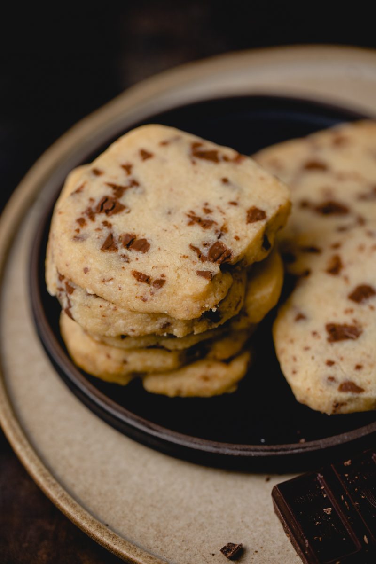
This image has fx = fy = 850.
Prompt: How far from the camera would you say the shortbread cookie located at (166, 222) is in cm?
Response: 21.7

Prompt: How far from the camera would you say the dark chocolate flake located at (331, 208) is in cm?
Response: 25.1

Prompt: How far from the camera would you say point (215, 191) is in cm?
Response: 22.2

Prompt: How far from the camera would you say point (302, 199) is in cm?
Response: 25.7

